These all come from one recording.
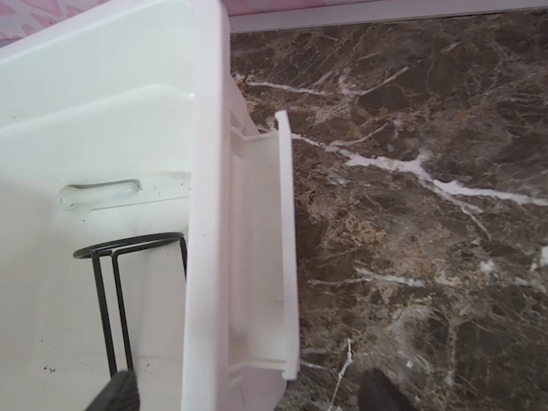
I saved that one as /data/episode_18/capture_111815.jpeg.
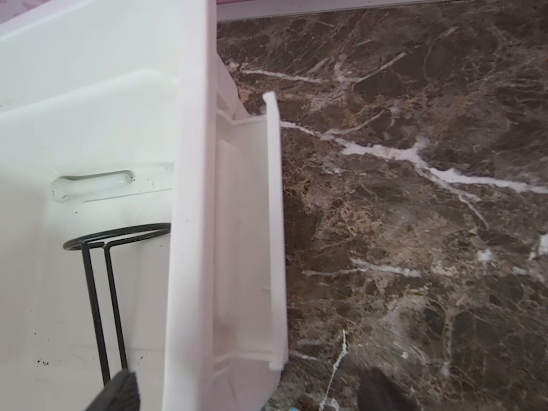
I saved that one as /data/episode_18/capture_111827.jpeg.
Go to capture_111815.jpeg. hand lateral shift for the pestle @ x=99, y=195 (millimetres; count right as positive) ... -153
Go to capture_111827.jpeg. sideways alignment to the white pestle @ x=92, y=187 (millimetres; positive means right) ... -159
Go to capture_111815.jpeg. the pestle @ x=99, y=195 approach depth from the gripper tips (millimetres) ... 274
